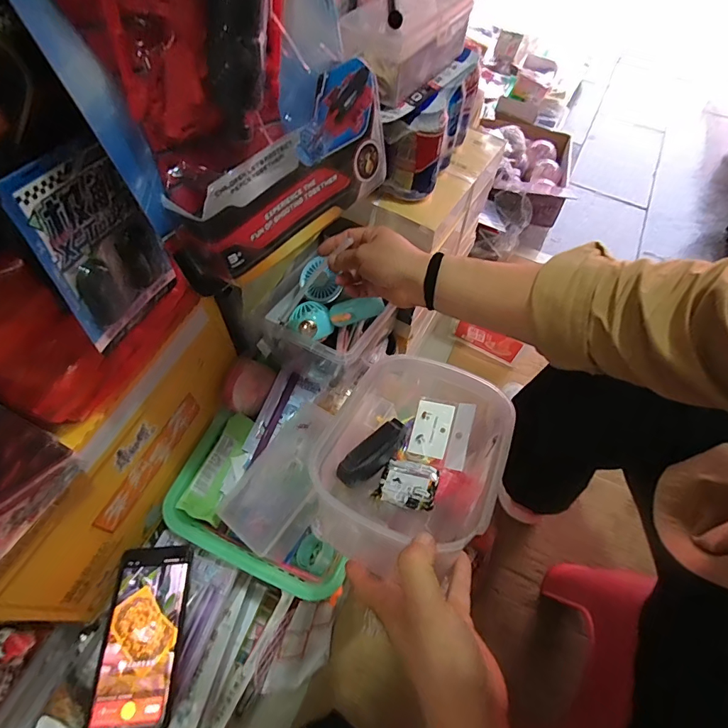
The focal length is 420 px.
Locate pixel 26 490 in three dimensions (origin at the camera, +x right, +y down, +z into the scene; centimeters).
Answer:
(-24.0, 9.0, 29.8)

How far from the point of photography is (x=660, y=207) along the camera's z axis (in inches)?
57.04

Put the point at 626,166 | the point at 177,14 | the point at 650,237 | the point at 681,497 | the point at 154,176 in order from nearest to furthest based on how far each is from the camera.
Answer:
1. the point at 177,14
2. the point at 154,176
3. the point at 681,497
4. the point at 650,237
5. the point at 626,166

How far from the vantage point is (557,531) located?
2.442 feet

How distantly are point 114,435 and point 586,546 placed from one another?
0.756 m

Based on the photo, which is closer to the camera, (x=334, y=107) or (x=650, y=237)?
(x=334, y=107)

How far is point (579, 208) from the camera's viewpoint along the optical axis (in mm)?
1350

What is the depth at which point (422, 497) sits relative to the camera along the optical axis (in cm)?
40.3

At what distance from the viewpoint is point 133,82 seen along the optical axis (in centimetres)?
19.4

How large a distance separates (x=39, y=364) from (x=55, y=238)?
0.337ft

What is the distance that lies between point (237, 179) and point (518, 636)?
72.0cm

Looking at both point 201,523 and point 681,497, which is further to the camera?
point 201,523

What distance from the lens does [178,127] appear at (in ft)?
0.705

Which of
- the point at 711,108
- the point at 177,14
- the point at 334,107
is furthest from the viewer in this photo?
the point at 711,108

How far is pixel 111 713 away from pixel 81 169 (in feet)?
1.532

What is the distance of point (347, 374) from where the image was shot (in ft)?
1.818

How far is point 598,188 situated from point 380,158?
151.7 centimetres

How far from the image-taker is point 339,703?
1.947 ft

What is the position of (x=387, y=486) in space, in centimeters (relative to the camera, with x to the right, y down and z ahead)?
(2.3, 12.1, 41.3)

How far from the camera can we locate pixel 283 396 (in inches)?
23.54

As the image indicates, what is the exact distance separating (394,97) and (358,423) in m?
0.353

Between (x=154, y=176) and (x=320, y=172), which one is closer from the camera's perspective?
(x=154, y=176)

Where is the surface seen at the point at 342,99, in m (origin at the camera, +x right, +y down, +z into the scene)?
(-0.013, -0.160, 0.254)
